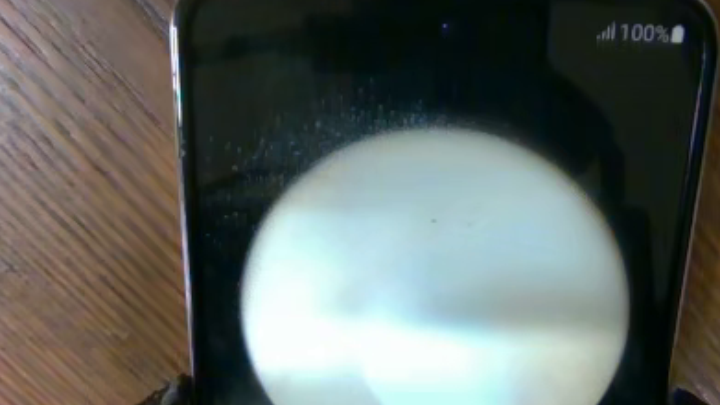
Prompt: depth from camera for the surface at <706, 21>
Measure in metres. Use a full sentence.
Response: Relative to the camera, the surface at <706, 21> sits at a depth of 0.077 m.

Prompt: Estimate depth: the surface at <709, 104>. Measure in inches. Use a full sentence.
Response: From the viewpoint of this photo, the surface at <709, 104> is 3.1 in away.

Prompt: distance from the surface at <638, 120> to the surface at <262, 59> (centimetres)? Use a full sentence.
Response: A string stretched from the surface at <638, 120> to the surface at <262, 59> would measure 5.2 cm.

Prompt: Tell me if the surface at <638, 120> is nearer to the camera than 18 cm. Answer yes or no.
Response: yes

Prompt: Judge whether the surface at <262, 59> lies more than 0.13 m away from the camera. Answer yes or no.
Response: no

